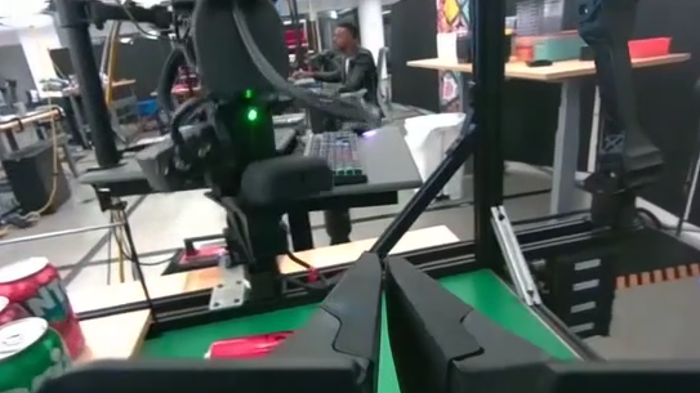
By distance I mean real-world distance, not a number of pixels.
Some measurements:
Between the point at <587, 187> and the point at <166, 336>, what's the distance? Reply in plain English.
The point at <587, 187> and the point at <166, 336> sit about 72.2 cm from each other.
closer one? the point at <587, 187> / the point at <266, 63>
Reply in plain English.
Of the point at <587, 187> and the point at <266, 63>, the lower depth value goes to the point at <266, 63>.
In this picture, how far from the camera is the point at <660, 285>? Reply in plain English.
The distance from the camera to the point at <660, 285> is 196.2 cm.
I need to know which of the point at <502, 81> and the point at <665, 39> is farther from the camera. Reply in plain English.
Of the point at <502, 81> and the point at <665, 39>, the camera is farther from the point at <665, 39>.
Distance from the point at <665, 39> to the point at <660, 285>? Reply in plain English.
A straight line from the point at <660, 285> to the point at <665, 39> would be 115.8 cm long.
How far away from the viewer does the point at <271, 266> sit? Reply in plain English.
In camera coordinates, the point at <271, 266> has a depth of 62.6 cm.
